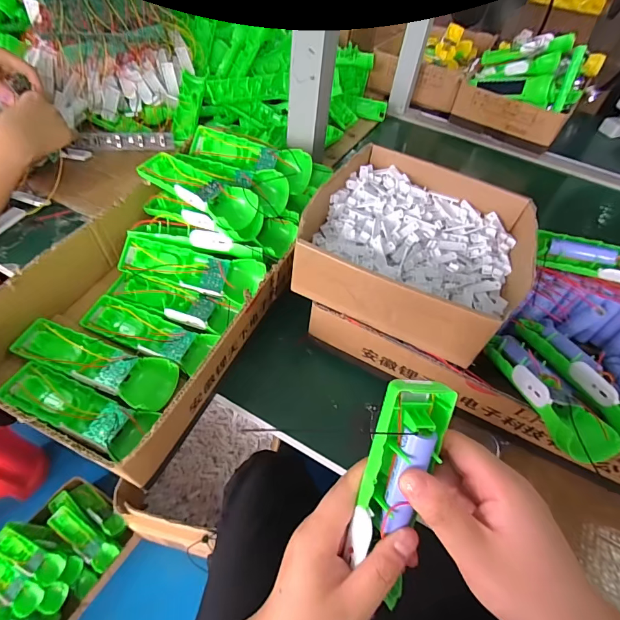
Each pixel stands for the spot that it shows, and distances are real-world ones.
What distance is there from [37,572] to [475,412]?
92.3cm

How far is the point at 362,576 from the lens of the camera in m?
0.208

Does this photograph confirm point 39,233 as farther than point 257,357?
Yes

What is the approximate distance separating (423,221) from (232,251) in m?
0.214

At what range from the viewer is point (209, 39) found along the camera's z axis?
0.755m

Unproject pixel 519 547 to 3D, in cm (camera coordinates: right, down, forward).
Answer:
(10.3, 11.7, 18.8)

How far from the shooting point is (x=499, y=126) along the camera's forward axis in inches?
30.40

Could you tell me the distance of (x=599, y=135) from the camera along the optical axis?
0.929 meters

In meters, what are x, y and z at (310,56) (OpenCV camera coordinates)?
(0.000, -0.281, 0.423)

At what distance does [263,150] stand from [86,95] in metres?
0.422

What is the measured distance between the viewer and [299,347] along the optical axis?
0.442 metres

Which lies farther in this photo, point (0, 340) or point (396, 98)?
point (396, 98)

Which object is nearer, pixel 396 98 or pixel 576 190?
pixel 396 98

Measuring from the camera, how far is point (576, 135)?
0.961 m

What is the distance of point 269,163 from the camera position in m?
0.458

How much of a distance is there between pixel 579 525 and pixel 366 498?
0.270m

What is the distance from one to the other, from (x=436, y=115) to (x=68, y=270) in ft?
2.592

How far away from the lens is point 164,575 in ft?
2.676

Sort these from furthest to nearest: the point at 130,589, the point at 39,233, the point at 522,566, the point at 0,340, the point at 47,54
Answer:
the point at 130,589 → the point at 47,54 → the point at 39,233 → the point at 0,340 → the point at 522,566

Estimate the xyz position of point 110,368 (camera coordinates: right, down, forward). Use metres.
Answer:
(-0.191, 0.056, 0.366)

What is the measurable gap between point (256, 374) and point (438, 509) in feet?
0.841

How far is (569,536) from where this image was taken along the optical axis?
350 mm

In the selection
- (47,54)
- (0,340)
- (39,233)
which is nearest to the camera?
(0,340)
